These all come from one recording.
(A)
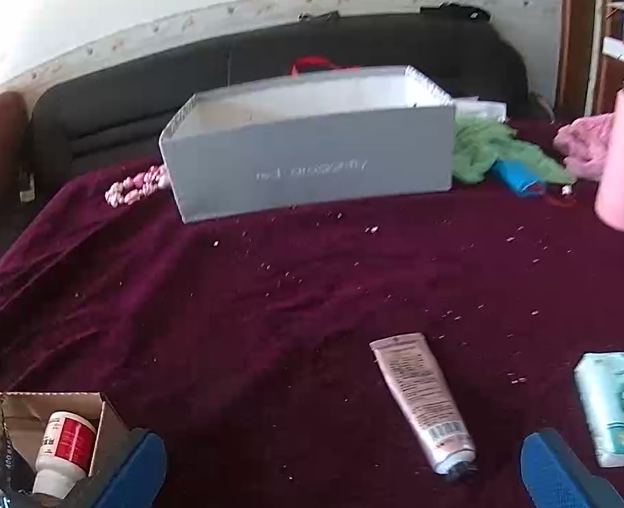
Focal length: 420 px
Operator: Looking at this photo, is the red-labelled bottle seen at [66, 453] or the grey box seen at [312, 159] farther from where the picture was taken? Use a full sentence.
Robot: Of the red-labelled bottle seen at [66, 453] and the grey box seen at [312, 159], the more remote from the camera is the grey box.
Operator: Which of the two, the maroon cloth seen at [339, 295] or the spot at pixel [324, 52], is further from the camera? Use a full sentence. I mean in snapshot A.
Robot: Comparing the spot at pixel [324, 52] and the maroon cloth seen at [339, 295], the more distant object is the spot at pixel [324, 52].
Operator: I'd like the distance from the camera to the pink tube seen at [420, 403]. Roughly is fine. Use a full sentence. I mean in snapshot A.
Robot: The pink tube seen at [420, 403] lies at roughly 0.22 meters from the camera.
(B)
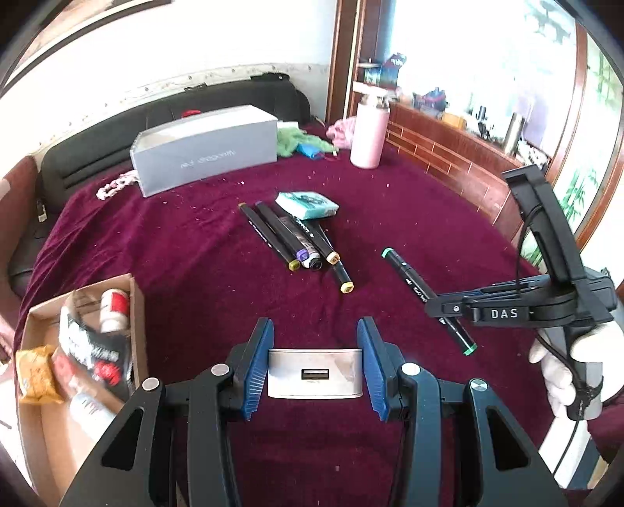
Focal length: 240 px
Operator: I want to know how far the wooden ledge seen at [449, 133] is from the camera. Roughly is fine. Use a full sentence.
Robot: The wooden ledge seen at [449, 133] is at a depth of 0.79 meters.
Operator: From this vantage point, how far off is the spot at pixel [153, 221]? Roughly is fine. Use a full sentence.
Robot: The distance between the lens and the spot at pixel [153, 221] is 0.32 meters.
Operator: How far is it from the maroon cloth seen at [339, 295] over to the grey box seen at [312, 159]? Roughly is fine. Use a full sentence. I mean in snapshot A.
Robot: From the maroon cloth seen at [339, 295] to the grey box seen at [312, 159] it is 0.15 meters.
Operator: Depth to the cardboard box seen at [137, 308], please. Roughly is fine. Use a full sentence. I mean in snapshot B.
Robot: Measured from the camera, the cardboard box seen at [137, 308] is 0.19 meters away.
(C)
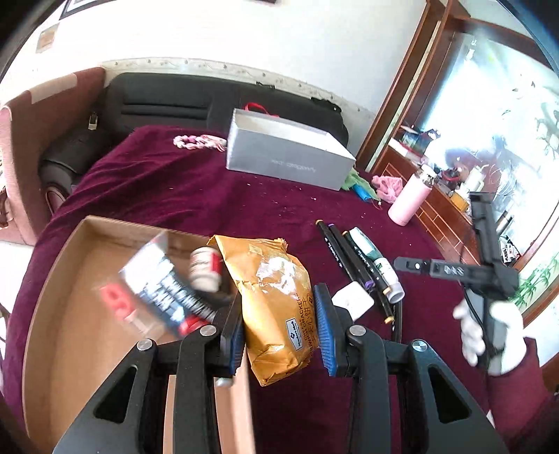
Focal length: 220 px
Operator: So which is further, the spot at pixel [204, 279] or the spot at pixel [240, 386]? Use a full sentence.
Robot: Of the two, the spot at pixel [204, 279] and the spot at pixel [240, 386], the farther is the spot at pixel [204, 279].
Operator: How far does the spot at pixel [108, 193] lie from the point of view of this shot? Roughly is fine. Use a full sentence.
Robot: The range from the camera to the spot at pixel [108, 193] is 0.24 meters.
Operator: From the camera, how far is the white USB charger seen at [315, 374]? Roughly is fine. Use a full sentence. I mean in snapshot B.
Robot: The camera is separated from the white USB charger seen at [315, 374] by 0.09 meters.
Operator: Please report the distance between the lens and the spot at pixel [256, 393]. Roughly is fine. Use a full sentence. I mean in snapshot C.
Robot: The distance between the lens and the spot at pixel [256, 393] is 0.16 meters.
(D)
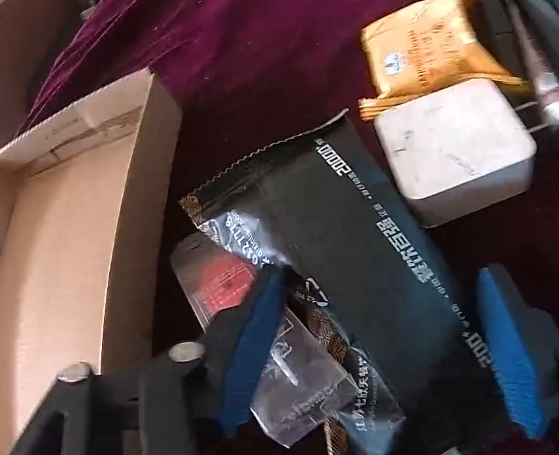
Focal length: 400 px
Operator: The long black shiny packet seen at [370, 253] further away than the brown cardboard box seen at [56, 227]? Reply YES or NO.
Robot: NO.
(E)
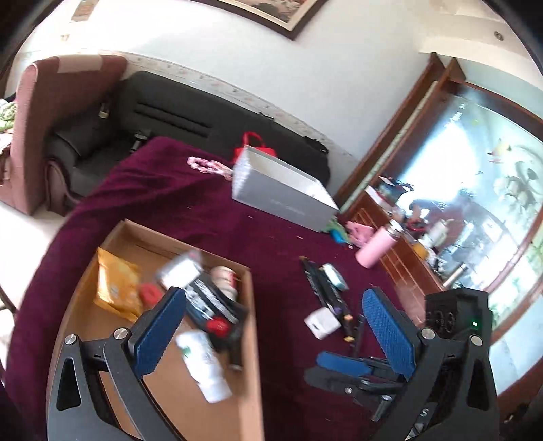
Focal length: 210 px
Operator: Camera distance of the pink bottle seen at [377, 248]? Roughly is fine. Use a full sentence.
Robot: From the lens, the pink bottle seen at [377, 248] is about 0.61 meters away.
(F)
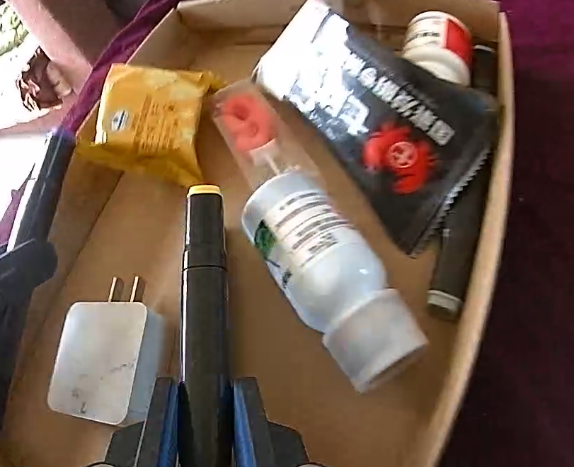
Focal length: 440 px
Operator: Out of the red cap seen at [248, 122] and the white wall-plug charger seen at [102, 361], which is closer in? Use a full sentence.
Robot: Out of the red cap seen at [248, 122] and the white wall-plug charger seen at [102, 361], closest to the camera is the white wall-plug charger.
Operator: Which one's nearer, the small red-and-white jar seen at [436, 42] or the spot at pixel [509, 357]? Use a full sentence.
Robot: Between the small red-and-white jar seen at [436, 42] and the spot at pixel [509, 357], the one more in the foreground is the spot at pixel [509, 357].
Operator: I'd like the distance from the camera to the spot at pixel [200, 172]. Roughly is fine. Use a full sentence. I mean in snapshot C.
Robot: Relative to the camera, the spot at pixel [200, 172] sits at a depth of 0.39 meters.
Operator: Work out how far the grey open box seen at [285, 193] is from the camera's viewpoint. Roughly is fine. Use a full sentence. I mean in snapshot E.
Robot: The camera is separated from the grey open box seen at [285, 193] by 0.52 meters.
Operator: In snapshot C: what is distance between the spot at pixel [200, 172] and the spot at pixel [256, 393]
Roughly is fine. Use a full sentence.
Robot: A string stretched from the spot at pixel [200, 172] to the spot at pixel [256, 393] would measure 0.38 meters.
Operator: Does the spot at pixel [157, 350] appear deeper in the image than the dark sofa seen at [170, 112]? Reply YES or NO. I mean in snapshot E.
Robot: NO.
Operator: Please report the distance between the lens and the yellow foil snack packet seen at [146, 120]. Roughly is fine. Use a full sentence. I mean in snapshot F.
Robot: Relative to the camera, the yellow foil snack packet seen at [146, 120] sits at a depth of 0.20 meters.
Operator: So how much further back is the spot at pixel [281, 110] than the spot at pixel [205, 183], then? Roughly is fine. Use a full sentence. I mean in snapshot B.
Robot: The spot at pixel [281, 110] is farther from the camera than the spot at pixel [205, 183] by 0.89 meters.
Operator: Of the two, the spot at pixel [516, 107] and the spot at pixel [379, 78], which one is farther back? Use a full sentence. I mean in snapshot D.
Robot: Comparing how far the spot at pixel [516, 107] and the spot at pixel [379, 78] are from the camera, the farther is the spot at pixel [379, 78].
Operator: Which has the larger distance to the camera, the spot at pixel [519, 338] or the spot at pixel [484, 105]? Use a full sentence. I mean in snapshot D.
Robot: Of the spot at pixel [519, 338] and the spot at pixel [484, 105], the more distant from the viewpoint is the spot at pixel [484, 105].
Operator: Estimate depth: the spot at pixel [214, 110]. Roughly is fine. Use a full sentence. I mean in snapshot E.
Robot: Seen from the camera, the spot at pixel [214, 110] lies at a depth of 1.22 meters.
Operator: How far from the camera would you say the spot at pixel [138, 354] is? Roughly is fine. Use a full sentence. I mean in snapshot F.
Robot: The distance from the camera to the spot at pixel [138, 354] is 0.15 meters.
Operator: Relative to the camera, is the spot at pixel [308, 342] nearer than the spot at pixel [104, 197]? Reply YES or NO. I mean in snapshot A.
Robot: YES.
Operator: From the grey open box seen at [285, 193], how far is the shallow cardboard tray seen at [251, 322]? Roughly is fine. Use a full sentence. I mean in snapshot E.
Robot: The grey open box seen at [285, 193] and the shallow cardboard tray seen at [251, 322] are 0.35 meters apart.
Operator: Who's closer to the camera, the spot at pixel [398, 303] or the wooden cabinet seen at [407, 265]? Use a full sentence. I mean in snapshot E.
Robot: Looking at the spot at pixel [398, 303] and the wooden cabinet seen at [407, 265], what sits nearer the lens is the spot at pixel [398, 303].
